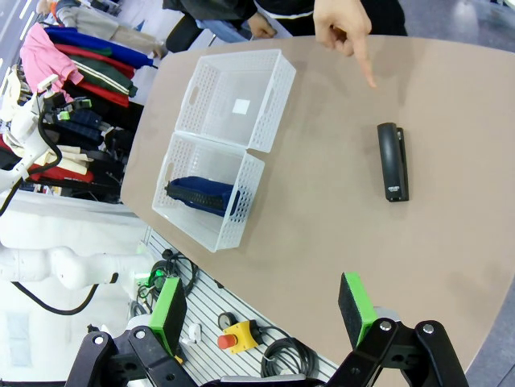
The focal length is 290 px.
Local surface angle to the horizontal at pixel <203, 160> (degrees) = 2
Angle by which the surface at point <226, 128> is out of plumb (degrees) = 90
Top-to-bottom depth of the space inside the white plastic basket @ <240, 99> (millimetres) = 72
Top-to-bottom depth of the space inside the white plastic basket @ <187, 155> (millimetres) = 71
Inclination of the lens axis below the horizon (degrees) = 49
